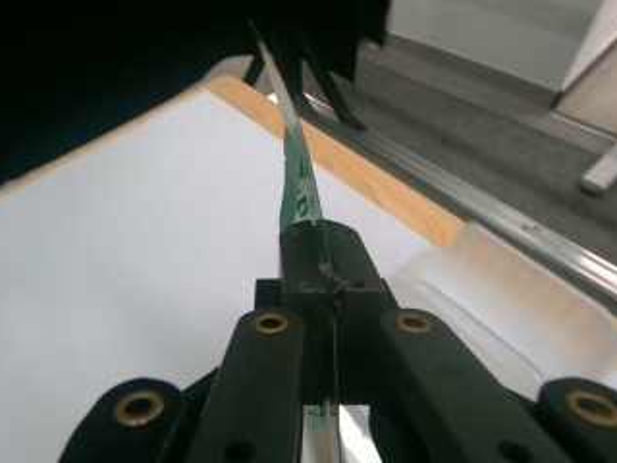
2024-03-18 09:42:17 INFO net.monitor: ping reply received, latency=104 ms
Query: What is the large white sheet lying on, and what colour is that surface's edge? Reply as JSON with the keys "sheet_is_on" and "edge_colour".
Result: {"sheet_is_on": "table", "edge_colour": "light brown"}
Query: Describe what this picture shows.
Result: A black gripper holds a thin, glossy, partly green item upright above a white-covered table, with a translucent plastic container to the right and a grey floor beyond.
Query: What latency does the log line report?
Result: 104 ms
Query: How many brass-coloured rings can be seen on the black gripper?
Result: Four rings
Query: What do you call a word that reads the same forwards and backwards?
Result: A palindrome
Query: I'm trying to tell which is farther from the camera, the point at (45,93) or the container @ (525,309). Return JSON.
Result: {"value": "point at (45,93)"}
